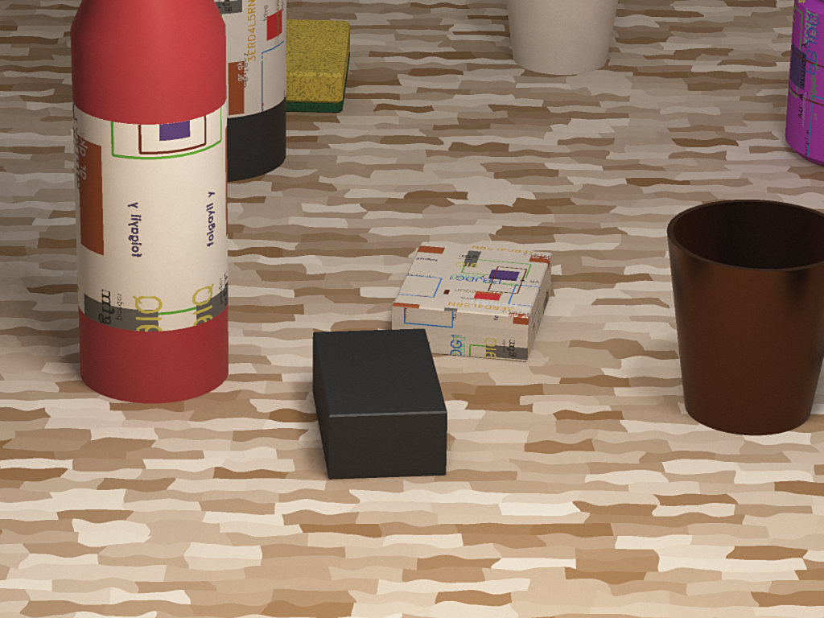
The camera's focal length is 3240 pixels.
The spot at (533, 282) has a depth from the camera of one hundred seventy centimetres.
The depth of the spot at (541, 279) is one hundred seventy-one centimetres.
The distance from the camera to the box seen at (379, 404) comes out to one hundred fifty-five centimetres.
